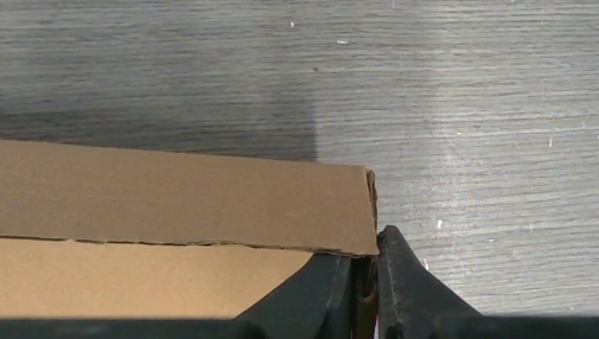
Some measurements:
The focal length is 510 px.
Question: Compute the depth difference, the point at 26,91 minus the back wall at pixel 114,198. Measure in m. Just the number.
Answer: 0.073

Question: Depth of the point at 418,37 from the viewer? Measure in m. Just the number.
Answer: 0.214

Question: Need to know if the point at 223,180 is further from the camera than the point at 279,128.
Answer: No

